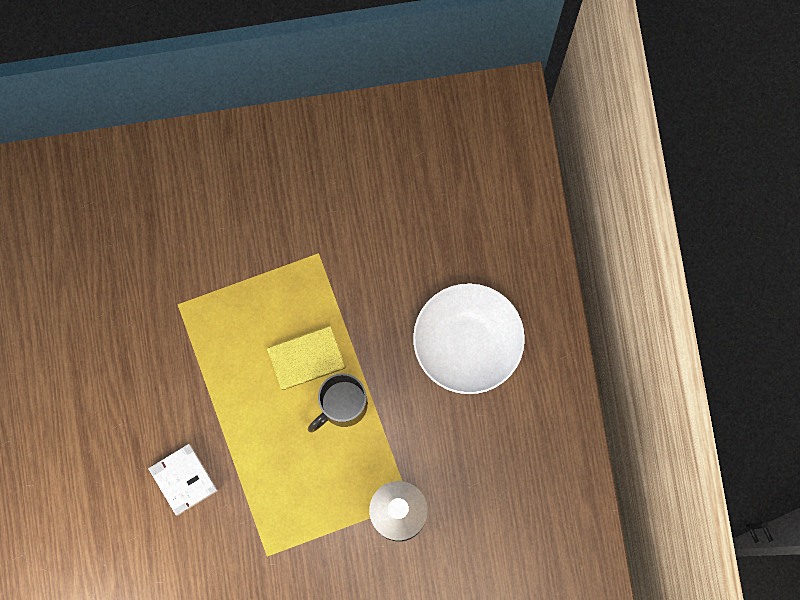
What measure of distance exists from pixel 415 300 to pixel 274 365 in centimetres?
25.8

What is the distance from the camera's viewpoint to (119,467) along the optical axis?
9.898ft

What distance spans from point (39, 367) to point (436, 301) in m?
0.665

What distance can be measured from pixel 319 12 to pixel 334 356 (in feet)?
3.485

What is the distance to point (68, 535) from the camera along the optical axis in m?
3.001

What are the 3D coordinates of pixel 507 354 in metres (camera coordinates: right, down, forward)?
(0.177, 0.090, 3.024)

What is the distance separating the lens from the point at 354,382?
117.82 inches

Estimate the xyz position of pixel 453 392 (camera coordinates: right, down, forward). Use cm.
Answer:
(8.8, 15.2, 303.4)

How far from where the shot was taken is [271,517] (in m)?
3.004

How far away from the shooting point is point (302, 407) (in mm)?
3030

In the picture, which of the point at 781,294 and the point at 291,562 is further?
the point at 781,294

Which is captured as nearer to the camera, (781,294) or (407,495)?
(407,495)

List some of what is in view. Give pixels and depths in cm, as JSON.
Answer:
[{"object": "bottle", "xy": [398, 511], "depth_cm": 269.6}, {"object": "mug", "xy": [340, 402], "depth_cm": 302.7}]

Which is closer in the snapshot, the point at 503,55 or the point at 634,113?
the point at 634,113

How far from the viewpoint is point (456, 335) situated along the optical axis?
3.043m

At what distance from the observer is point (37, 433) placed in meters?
3.025

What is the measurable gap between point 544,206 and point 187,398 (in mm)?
674

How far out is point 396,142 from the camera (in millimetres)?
3095
